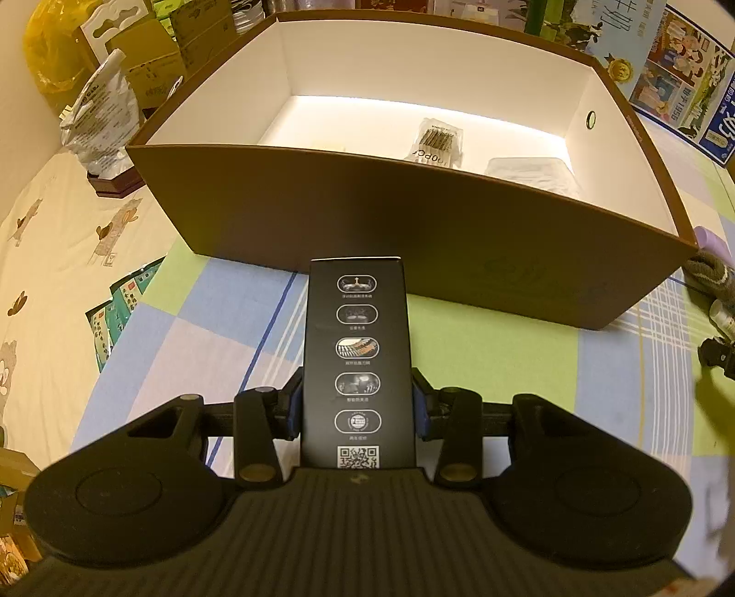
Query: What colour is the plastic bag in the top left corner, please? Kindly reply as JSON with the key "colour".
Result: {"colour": "yellow"}
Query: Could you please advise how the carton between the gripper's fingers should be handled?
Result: Grip it gently but firmly by its sides so that the cardboard isn't crushed, and lift it clear of the large box's rim before moving it over.
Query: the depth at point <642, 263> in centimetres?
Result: Approx. 14.1 centimeters
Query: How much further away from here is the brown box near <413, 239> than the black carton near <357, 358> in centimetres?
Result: Approx. 5.3 centimeters
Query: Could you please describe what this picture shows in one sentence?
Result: A black gripper holds a dark box with a QR code over a checked cloth, in front of a large open box that is brown outside and white inside and has a couple of small items in it.
